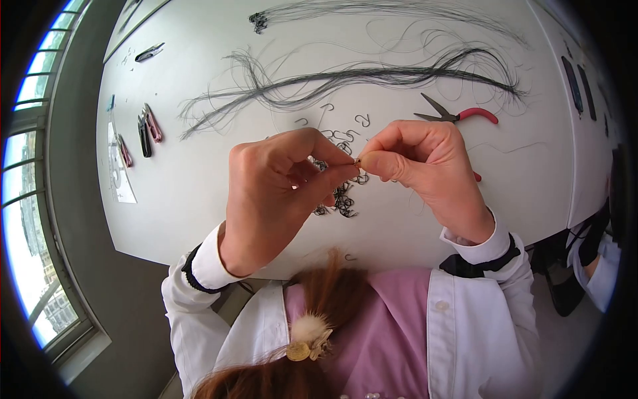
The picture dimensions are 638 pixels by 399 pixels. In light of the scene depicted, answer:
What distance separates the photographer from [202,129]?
0.245 meters

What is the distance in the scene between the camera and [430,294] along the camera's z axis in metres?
0.162

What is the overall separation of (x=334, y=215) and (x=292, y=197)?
0.123 meters

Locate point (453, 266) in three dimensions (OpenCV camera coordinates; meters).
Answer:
(0.169, 0.088, 0.200)

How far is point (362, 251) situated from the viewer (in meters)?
0.248

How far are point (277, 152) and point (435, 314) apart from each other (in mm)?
185

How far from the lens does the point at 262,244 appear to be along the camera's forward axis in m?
0.125

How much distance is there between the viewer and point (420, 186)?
0.130 metres

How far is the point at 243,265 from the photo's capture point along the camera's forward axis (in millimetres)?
131

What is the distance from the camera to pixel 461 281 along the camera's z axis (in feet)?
0.511

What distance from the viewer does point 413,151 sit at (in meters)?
0.160

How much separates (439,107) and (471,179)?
0.407 feet

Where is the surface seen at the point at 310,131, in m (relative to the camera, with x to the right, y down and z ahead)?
(-0.003, -0.039, 0.122)

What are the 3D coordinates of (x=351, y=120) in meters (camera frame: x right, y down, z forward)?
(0.040, -0.085, 0.218)

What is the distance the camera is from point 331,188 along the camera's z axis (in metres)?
0.140
